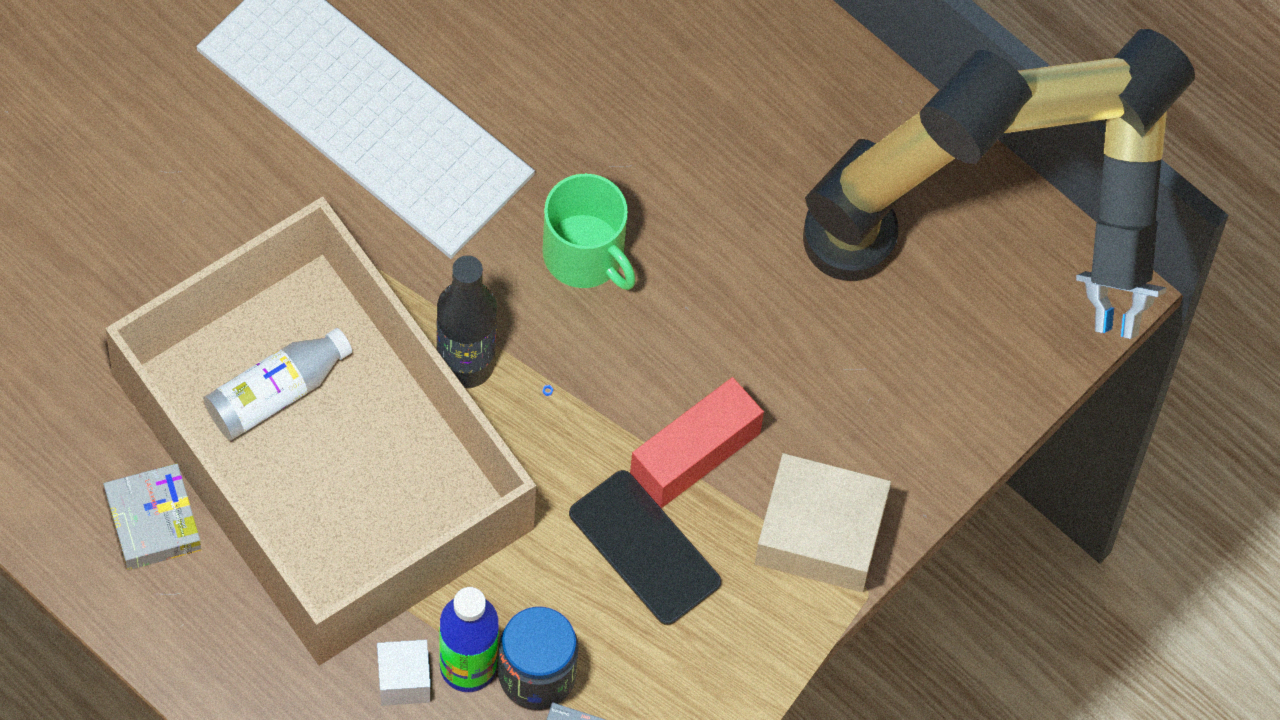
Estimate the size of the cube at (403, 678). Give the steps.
Actual span ≈ 6.1 cm
Endpoints: (401, 642), (405, 703)
Apparent span = sqrt((405 - 401)^2 + (703 - 642)^2) = 61 px
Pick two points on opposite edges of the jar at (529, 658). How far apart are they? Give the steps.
Actual span ≈ 7.6 cm
Endpoints: (499, 658), (577, 658)
Apparent span = 577 - 499 = 78 px
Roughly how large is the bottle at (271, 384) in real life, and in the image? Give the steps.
Actual span ≈ 16.1 cm
Endpoints: (213, 420), (346, 339)
Apparent span = sqrt((346 - 213)^2 + (420 - 339)^2) = 156 px
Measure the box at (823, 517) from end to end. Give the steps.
Actual span ≈ 11.4 cm
Endpoints: (808, 577), (836, 467)
Apparent span = sqrt((836 - 808)^2 + (577 - 467)^2) = 114 px
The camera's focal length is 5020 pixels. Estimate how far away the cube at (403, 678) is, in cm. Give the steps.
Depth = focal length * actual span / apparent span = 5020 * 6.1 / 61 = 502.0 cm
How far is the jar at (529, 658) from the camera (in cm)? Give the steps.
Depth = focal length * actual span / apparent span = 5020 * 7.6 / 78 = 489.1 cm
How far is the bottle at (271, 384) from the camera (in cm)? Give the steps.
Depth = focal length * actual span / apparent span = 5020 * 16.1 / 156 = 518.1 cm
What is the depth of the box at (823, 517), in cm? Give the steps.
Depth = focal length * actual span / apparent span = 5020 * 11.4 / 114 = 502.0 cm
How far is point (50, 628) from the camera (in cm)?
581.7
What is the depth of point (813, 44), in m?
5.298
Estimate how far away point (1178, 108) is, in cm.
613.9
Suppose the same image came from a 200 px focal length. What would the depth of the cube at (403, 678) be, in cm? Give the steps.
Depth = focal length * actual span / apparent span = 200 * 6.1 / 61 = 20.0 cm
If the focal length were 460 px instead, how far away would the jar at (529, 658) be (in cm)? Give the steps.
Depth = focal length * actual span / apparent span = 460 * 7.6 / 78 = 44.8 cm
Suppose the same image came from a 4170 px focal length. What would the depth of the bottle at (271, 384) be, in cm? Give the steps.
Depth = focal length * actual span / apparent span = 4170 * 16.1 / 156 = 430.4 cm
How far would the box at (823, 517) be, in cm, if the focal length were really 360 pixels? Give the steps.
Depth = focal length * actual span / apparent span = 360 * 11.4 / 114 = 36.0 cm
